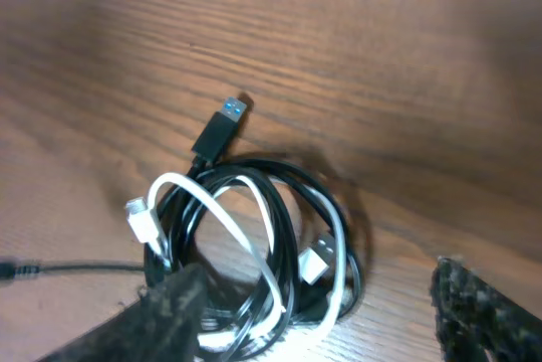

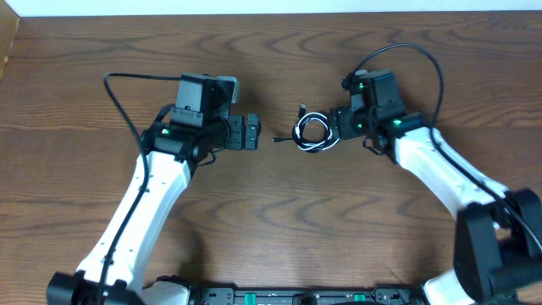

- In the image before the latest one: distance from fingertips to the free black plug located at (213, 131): 13 centimetres
